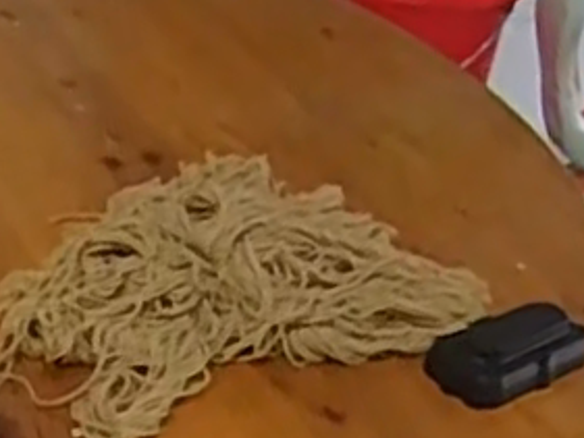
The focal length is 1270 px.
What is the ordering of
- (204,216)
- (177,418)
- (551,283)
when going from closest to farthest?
(177,418) → (204,216) → (551,283)

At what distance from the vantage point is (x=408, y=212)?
2.981 feet

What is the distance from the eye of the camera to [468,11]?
1.881m

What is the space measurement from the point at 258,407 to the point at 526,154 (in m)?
0.412

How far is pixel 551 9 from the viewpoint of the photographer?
177.1 cm

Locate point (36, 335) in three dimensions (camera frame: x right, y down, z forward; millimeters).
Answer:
(-137, 62, 670)

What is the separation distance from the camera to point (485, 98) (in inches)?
43.66

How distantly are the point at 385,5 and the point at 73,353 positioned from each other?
1.381 m

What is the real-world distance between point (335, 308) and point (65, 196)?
21.6 centimetres

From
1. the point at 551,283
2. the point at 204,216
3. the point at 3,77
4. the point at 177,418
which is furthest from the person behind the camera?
the point at 3,77

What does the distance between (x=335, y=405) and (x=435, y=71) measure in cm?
54.0

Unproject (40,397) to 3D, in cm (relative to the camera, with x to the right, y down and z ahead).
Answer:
(-12.9, 9.2, 64.4)

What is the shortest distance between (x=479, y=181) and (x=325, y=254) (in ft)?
0.788

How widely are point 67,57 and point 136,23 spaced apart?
112 mm

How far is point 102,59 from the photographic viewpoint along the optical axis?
1063 millimetres

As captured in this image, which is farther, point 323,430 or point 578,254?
point 578,254

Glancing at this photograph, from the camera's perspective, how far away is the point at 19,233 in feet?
2.594

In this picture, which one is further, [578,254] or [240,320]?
[578,254]

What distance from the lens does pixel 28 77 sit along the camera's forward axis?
0.982 m

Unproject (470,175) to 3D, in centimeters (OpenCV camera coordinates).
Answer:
(13.2, -3.2, 95.6)

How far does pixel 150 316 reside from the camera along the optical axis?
2.229 feet

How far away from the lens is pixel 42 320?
66.8 cm

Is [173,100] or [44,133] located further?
[173,100]
